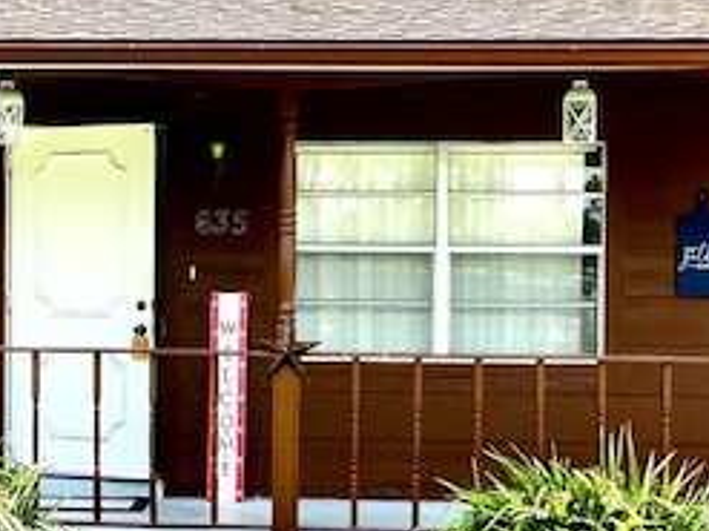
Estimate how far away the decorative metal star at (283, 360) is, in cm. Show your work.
Endpoints: (251, 345), (315, 345)
Actual size ≈ 29.5 cm
Size in pixels = 315 − 251 = 64 px
Focal length ≈ 1130 px
Distance from the camera = focal length × actual size ÷ size in pixels = 1130 × 29.5 ÷ 64 = 520.9 cm
